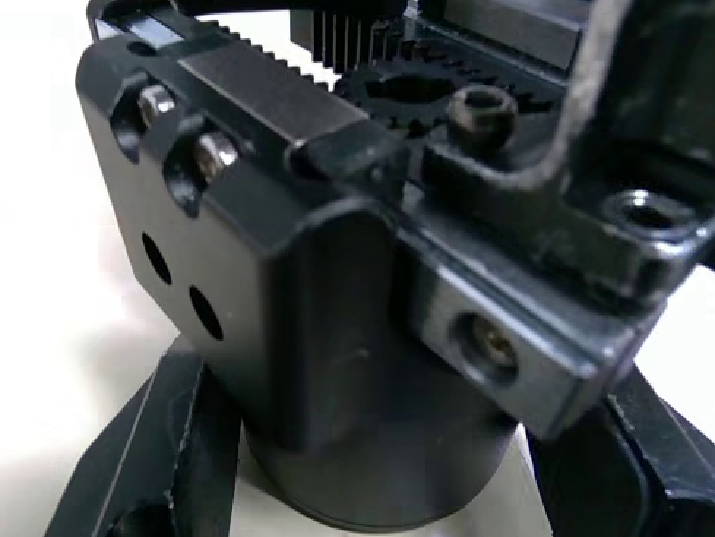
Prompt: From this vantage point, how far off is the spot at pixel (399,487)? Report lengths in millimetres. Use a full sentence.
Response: The spot at pixel (399,487) is at a depth of 78 millimetres.

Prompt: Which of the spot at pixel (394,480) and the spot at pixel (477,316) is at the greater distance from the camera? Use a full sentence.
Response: Of the spot at pixel (394,480) and the spot at pixel (477,316), the more distant from the viewpoint is the spot at pixel (394,480).

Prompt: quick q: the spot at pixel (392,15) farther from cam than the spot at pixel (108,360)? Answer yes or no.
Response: no

